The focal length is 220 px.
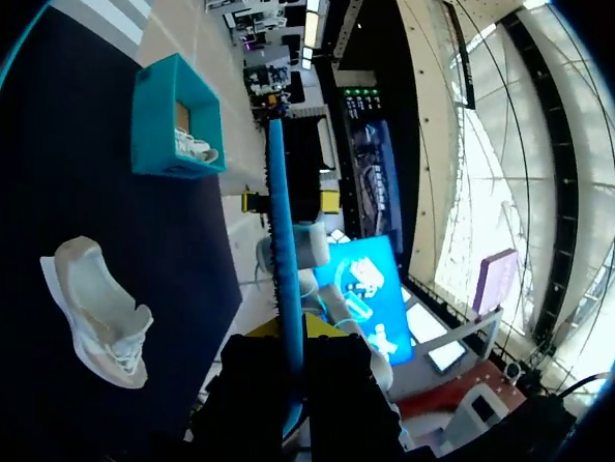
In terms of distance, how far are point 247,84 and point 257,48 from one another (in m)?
1.388

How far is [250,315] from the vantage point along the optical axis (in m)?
3.698

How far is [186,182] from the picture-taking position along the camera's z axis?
2.219 feet

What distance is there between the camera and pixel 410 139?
588.8 cm

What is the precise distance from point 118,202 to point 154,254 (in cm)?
17.3

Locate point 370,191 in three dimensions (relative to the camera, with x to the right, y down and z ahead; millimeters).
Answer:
(2157, -1362, 7238)

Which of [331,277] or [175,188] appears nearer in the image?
[175,188]

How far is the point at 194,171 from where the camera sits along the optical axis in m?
0.585

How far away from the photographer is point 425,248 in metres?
5.943

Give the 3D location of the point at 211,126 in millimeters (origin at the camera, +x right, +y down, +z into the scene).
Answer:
(-358, -395, 704)

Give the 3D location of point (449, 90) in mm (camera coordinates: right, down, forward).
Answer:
(3831, -3681, 3984)

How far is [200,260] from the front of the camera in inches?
28.35

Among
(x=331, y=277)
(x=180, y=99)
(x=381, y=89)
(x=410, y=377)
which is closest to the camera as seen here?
(x=180, y=99)

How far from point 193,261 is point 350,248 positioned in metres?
1.266

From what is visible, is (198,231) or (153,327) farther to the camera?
(198,231)

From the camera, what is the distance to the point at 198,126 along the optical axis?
0.701 metres

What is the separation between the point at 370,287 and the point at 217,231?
3.844ft

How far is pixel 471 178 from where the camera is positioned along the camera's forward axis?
4175 mm

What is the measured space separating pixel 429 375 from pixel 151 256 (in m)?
3.261

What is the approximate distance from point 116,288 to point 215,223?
723 mm

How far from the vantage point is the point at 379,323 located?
1472 millimetres

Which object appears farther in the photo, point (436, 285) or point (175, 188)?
point (436, 285)

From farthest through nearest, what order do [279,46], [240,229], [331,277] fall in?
[279,46] → [240,229] → [331,277]
